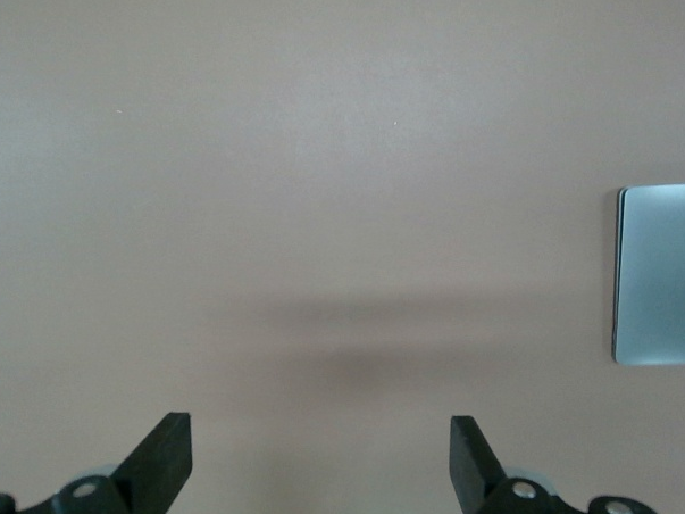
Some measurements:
Input: Let me know the depth of the spot at (276,25). I need it in centimetres. A rough figure will do. Digits only.
Output: 49
Input: How far does the spot at (328,345) lie from the point of view of this shot? I need it in centimetres. A rough figure will do. Digits only.
Output: 55
Input: What is the distance between the camera and the spot at (551,210)? I need it in centimetres. A rough figure will do. Digits only.
Output: 50
Input: Measure the spot at (117,305) to the spot at (249,167), straight line. I need it in centimetres. A rough figure will do. Digits only.
Output: 25
Input: Can you tell how far the spot at (117,305) is from the camera? I need it in centimetres. A rough figure will do. Digits only.
Output: 56
Input: Please report the distance between the lens and the spot at (416,405). I need it in centimetres. A rough figure will do. Digits only.
Output: 55
Input: Checking: how far is the spot at (249,167) from my camera right now? I need it in centimetres. A rough figure will do. Digits only.
Output: 52
